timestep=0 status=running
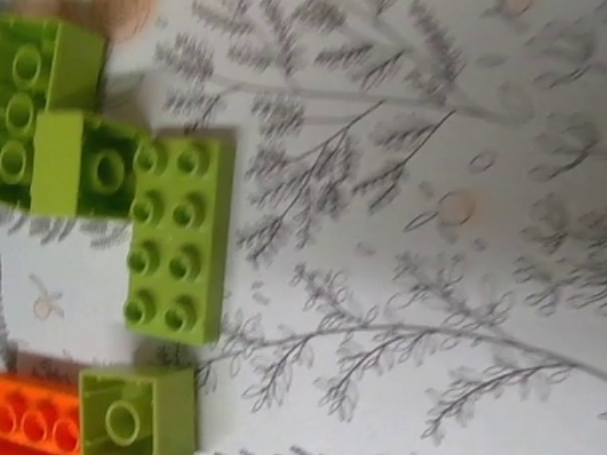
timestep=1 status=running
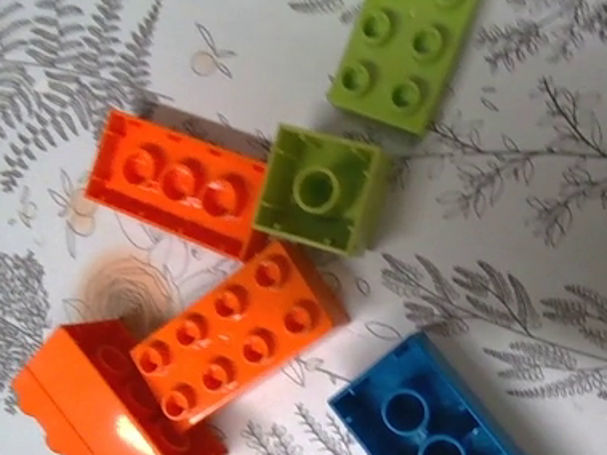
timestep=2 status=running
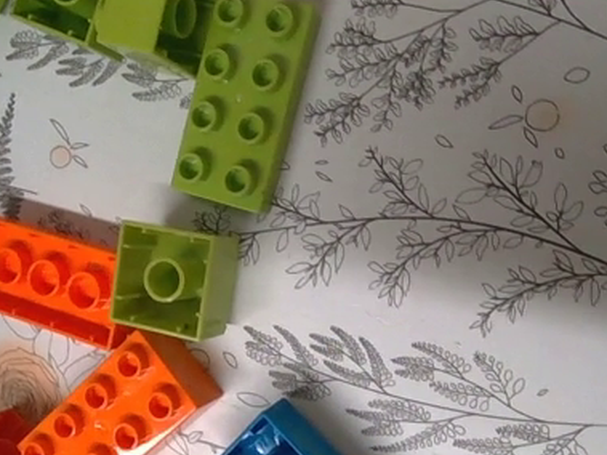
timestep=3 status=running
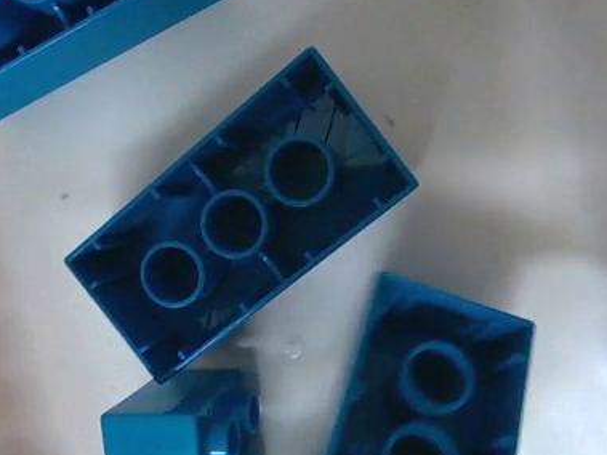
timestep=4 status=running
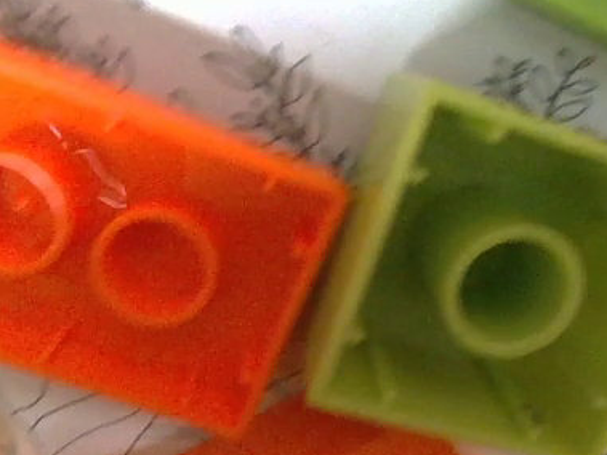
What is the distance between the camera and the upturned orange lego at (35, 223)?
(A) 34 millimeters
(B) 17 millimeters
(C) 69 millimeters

C

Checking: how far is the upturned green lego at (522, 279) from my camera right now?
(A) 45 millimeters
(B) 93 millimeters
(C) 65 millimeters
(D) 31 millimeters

C

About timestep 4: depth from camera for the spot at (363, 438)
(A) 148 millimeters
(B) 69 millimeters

B

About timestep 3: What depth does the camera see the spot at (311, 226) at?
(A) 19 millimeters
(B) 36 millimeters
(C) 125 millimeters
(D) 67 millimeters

C

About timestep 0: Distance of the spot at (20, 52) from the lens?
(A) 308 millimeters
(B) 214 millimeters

B

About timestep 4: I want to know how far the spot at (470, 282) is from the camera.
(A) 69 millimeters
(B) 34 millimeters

A

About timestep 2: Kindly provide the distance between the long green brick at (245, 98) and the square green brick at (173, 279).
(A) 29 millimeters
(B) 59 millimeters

B

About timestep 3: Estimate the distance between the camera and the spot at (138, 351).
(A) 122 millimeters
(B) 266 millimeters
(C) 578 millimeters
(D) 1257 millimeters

A

